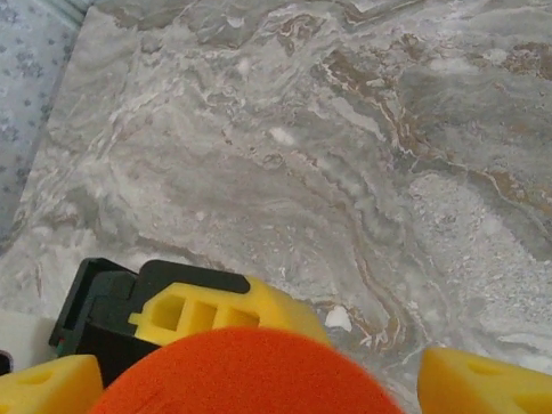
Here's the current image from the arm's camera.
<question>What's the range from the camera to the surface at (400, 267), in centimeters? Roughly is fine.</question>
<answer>33 centimeters</answer>
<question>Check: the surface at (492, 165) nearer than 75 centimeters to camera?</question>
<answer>Yep</answer>
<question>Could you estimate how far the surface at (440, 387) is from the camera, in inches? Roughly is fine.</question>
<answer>3 inches</answer>
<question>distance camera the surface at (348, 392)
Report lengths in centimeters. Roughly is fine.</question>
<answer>6 centimeters</answer>
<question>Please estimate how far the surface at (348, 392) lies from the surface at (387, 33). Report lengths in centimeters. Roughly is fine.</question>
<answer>40 centimeters</answer>
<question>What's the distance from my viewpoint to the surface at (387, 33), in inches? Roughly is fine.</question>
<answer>16 inches</answer>
